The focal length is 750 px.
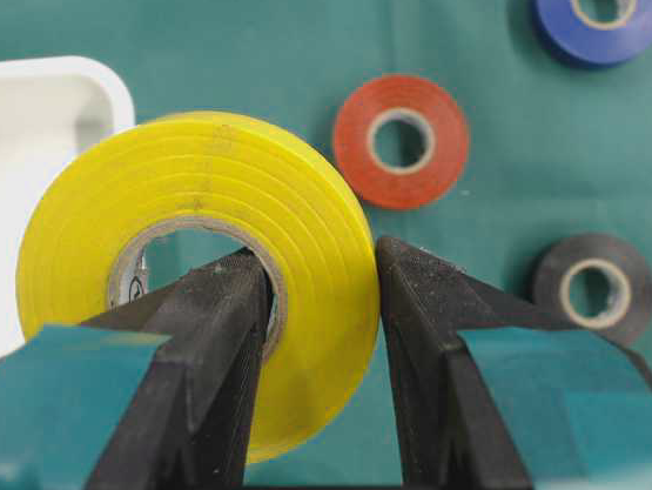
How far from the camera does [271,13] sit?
0.45 metres

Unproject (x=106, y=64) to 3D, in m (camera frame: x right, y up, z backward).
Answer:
(-0.130, 0.107, -0.445)

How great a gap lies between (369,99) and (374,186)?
50mm

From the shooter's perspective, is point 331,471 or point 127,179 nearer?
point 127,179

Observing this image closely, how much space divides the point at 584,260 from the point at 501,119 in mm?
95

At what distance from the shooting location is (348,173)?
16.66 inches

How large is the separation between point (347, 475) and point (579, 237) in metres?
0.19

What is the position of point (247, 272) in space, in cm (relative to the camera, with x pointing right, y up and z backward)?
(-1.5, -0.5, -14.1)

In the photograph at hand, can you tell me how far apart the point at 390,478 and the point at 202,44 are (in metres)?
0.28

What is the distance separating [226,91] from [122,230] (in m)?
0.31

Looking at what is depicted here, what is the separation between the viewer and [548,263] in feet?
1.38

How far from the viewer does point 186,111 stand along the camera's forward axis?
0.44 m

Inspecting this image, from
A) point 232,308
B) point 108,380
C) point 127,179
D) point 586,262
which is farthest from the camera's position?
point 586,262

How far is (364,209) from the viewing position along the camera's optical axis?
1.445ft

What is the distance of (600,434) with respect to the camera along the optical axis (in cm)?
7.7

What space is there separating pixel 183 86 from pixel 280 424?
1.065 feet

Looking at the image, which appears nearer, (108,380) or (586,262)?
(108,380)

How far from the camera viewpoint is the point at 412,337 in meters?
0.12

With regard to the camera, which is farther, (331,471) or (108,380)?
(331,471)

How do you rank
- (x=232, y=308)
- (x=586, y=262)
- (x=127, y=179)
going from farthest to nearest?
(x=586, y=262) > (x=127, y=179) > (x=232, y=308)

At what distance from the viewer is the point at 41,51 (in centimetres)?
44.5

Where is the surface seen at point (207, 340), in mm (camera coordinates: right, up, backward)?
(-16, -13, -103)

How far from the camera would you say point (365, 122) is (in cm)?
42.7
